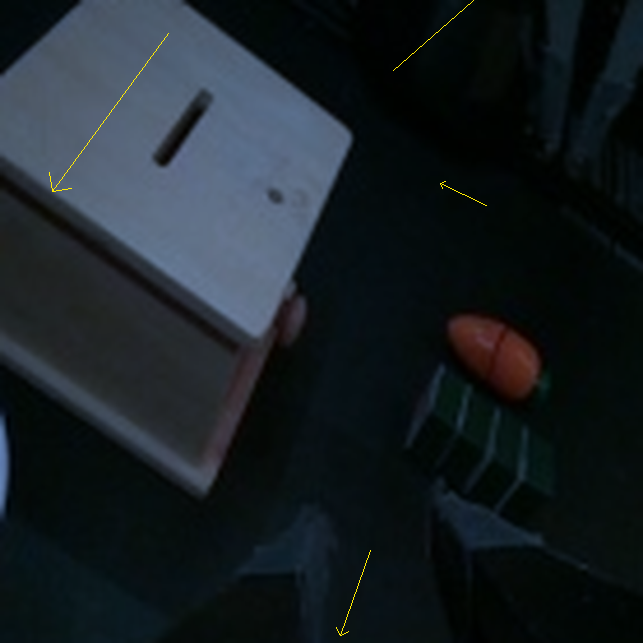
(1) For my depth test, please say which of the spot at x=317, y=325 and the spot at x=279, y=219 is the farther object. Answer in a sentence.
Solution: In this photo, of the spot at x=317, y=325 and the spot at x=279, y=219, the more distant one is the spot at x=317, y=325.
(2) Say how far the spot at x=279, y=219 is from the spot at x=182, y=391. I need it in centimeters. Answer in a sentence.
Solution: The distance of the spot at x=279, y=219 from the spot at x=182, y=391 is about 7.6 cm.
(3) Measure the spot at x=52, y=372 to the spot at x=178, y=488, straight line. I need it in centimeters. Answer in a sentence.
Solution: From the spot at x=52, y=372 to the spot at x=178, y=488 it is 7.4 cm.
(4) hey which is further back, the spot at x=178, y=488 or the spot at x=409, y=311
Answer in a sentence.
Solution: Comparing how far the spot at x=178, y=488 and the spot at x=409, y=311 are from the camera, the farther is the spot at x=409, y=311.
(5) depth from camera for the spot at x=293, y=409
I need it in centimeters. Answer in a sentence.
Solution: The depth at the spot at x=293, y=409 is 41.3 cm.
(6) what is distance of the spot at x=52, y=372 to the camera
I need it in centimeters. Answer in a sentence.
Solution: From the viewpoint of this photo, the spot at x=52, y=372 is 36.3 cm away.
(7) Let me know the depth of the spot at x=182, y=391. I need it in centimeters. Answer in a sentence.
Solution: The distance between the lens and the spot at x=182, y=391 is 34.9 cm.
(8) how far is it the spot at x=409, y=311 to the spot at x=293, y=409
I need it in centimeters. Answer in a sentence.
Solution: The direct distance between the spot at x=409, y=311 and the spot at x=293, y=409 works out to 12.0 cm.
